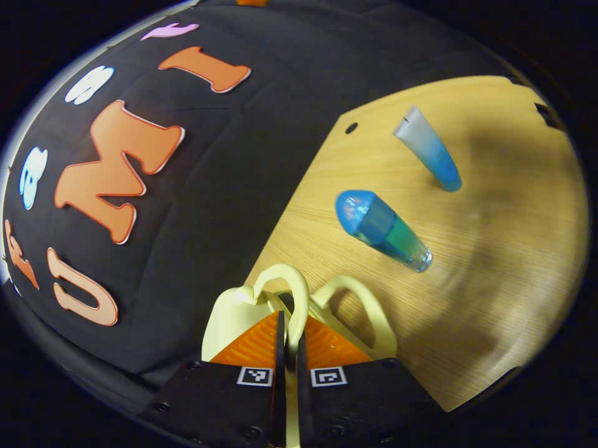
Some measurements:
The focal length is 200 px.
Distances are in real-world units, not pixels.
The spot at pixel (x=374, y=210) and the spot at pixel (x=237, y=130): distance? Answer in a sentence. The distance from the spot at pixel (x=374, y=210) to the spot at pixel (x=237, y=130) is 56.4 centimeters.
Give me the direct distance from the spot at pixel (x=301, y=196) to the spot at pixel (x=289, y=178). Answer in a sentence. Going straight from the spot at pixel (x=301, y=196) to the spot at pixel (x=289, y=178) covers 10.4 centimeters.
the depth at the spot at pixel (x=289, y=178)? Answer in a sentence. From the lens, the spot at pixel (x=289, y=178) is about 67.0 centimeters away.
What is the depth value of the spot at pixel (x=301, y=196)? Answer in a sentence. The estimated depth of the spot at pixel (x=301, y=196) from the camera is 61.4 centimeters.
